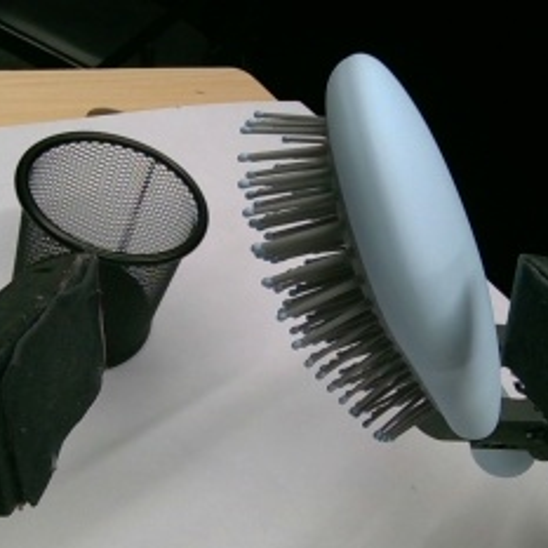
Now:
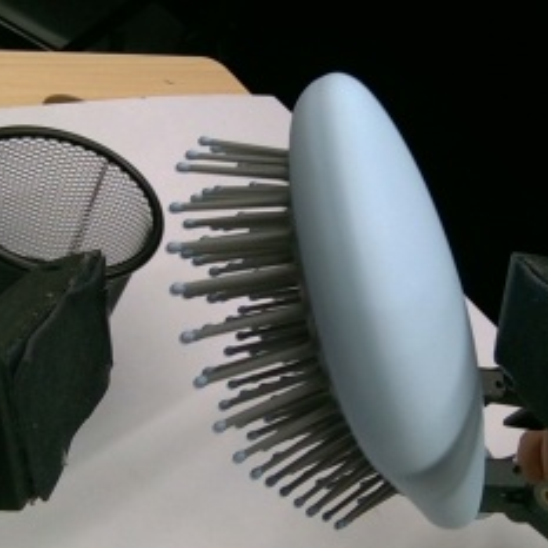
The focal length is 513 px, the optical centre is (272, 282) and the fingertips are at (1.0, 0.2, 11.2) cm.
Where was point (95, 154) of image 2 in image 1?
[143, 154]
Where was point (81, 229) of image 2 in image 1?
[133, 221]
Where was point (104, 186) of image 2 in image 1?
[152, 184]
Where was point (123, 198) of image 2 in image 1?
[169, 194]
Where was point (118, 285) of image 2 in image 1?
[170, 270]
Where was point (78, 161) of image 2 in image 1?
[129, 161]
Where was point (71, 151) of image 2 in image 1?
[122, 153]
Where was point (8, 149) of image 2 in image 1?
[68, 152]
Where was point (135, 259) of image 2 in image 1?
[185, 246]
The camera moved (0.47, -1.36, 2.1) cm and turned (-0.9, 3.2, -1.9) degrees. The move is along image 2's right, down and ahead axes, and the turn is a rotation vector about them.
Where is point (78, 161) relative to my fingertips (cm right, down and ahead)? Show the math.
Match in image 1: (129, 161)
Lens distortion: small
Corrected for the turn = (129, 161) rotated by (0.9, -3.2, 1.9) degrees = (101, 145)
Shift in x = 101 - 78 = 23 px
Pixels from centre = 101 - 272 = -171 px
Depth = (focal length * move right - pixels from centre * move ahead) / shift = (513 * 0.47 - (-171) * 2.1) / 23 = (241.11 - (-359.1)) / 23 = 600.21 / 23 = 26.1 cm
Right of the camera = (x - centre x) * depth / focal length = (78 - 272) * 26.1 / 513 = -9.9 cm
Down from the camera = (y - centre y) * depth / focal length = (161 - 282) * 26.1 / 513 = -6.2 cm
From the fingertips = (right, down, depth) - fingertips = (-9.9, -6.2, 26.1) - (1.0, 0.2, 11.2) = (-10.9, -6.4, 14.9) cm
Is that point where the fingertips would close? no
